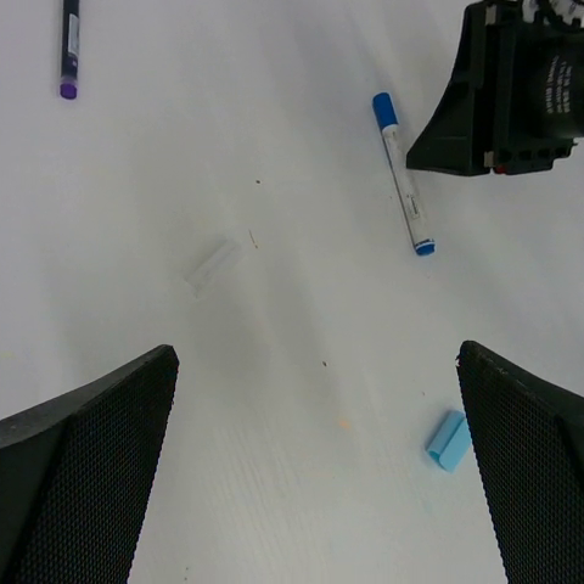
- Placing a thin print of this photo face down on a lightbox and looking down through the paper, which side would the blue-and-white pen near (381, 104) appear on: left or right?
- left
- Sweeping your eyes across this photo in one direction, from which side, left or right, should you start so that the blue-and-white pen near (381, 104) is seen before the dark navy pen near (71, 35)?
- right
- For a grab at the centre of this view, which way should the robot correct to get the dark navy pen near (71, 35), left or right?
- left
